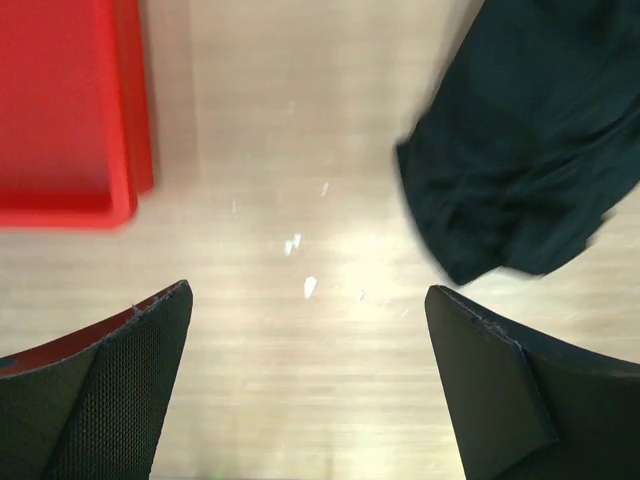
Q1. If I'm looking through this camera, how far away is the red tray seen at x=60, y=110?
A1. ~33.6 cm

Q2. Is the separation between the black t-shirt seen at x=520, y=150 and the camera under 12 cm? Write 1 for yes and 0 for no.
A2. 0

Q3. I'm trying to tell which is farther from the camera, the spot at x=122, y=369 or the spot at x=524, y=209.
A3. the spot at x=524, y=209

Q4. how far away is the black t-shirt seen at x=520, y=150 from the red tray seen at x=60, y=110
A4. ~38.4 cm

